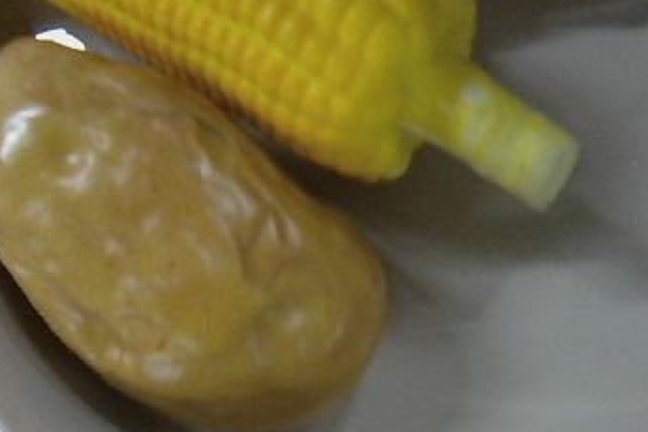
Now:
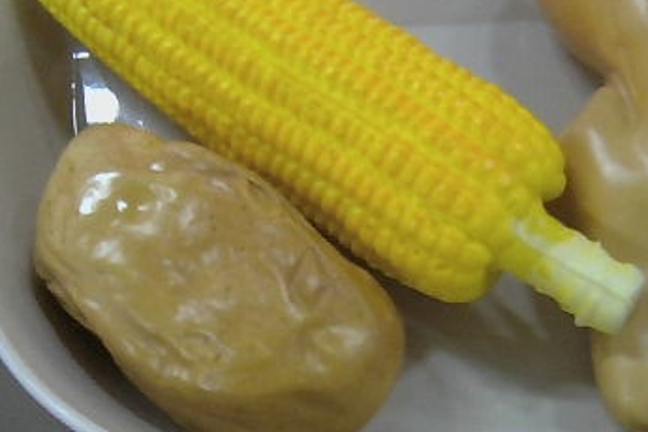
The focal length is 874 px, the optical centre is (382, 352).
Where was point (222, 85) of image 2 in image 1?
moved
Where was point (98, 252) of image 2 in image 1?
moved
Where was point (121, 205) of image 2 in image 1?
moved
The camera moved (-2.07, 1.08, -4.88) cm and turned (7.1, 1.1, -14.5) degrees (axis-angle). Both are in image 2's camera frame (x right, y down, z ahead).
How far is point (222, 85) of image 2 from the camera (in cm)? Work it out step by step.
Match in image 1: it moved, so can't triangulate
Depth ≈ 20.4 cm
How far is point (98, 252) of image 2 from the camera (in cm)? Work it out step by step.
Match in image 1: it moved, so can't triangulate
Depth ≈ 18.2 cm
